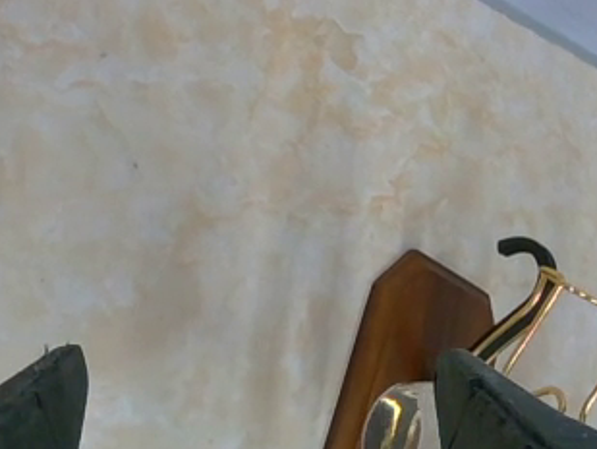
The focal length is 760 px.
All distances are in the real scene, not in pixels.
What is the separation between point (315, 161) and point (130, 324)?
0.161 m

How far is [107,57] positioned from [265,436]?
235mm

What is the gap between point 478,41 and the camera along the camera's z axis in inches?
23.18

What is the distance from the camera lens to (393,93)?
20.80 inches

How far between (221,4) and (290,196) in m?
0.119

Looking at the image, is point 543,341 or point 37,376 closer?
point 37,376

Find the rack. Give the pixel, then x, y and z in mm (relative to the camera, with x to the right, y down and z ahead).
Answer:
[412, 318], at (77, 64, 516)

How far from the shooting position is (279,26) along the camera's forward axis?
0.465 m

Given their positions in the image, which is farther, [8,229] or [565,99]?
[565,99]

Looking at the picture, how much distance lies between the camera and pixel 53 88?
371mm

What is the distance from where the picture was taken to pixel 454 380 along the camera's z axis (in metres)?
0.134

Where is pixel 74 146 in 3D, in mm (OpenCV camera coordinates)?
(-113, -39, 377)

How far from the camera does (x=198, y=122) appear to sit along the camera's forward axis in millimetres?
425

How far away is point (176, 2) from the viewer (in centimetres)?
41.9

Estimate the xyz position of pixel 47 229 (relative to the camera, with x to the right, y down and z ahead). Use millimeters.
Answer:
(-124, 2, 366)

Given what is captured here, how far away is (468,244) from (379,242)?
9.6 cm

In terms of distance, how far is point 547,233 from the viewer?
2.112 feet

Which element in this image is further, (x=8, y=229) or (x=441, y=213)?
(x=441, y=213)
